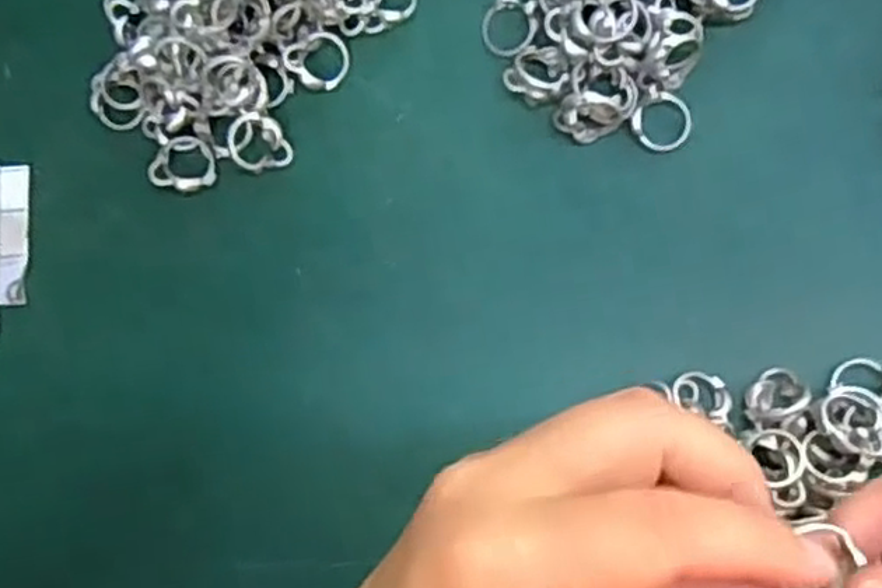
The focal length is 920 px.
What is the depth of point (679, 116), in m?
0.329
